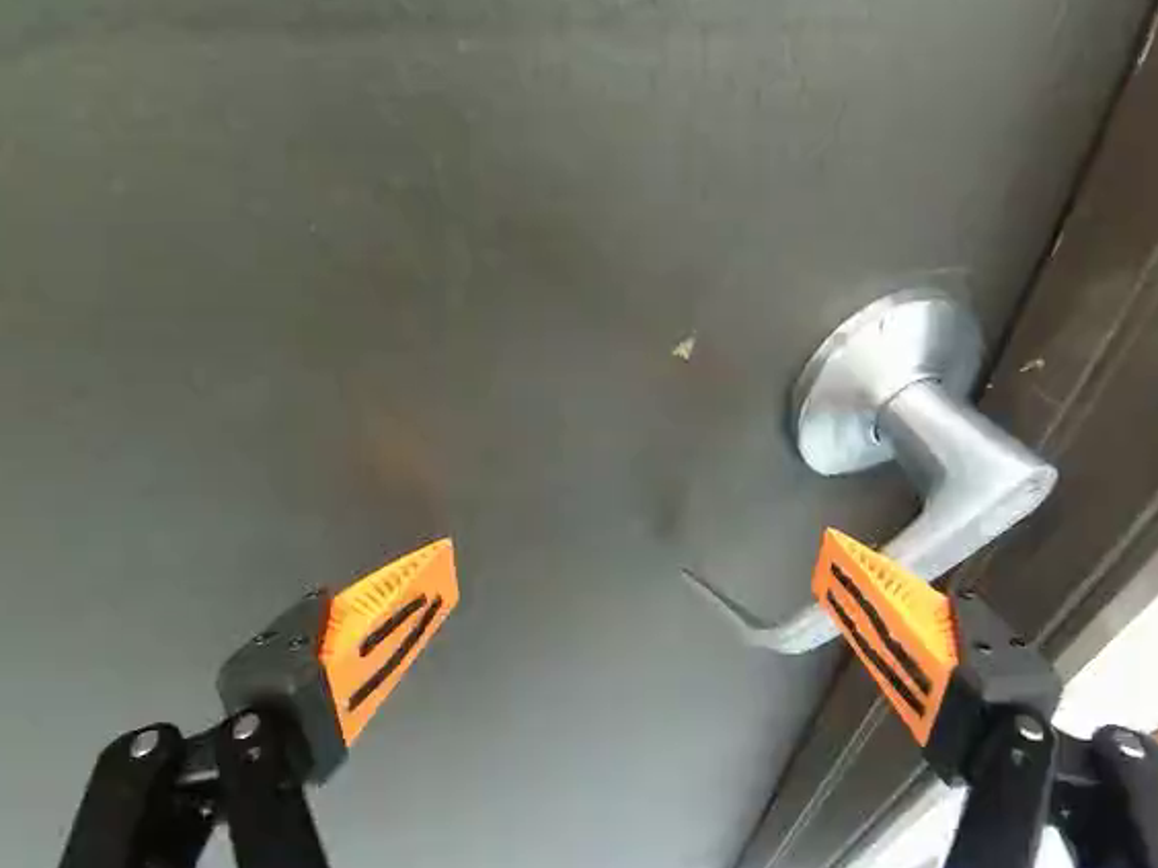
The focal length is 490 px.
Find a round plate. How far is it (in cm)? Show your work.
Location: (916, 335)
Edges: (797, 445), (966, 308)
Size in the image = √((966 - 797)² + (445 - 308)²) = 218 px
Actual size ≈ 8.1 cm
Depth = focal length · actual size / size in the image = 490 · 8.1 / 218 = 18.2 cm
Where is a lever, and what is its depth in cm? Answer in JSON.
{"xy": [881, 392], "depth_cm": 18.7}
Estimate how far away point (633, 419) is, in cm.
17.9
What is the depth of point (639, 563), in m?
0.23
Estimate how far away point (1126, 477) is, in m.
0.18
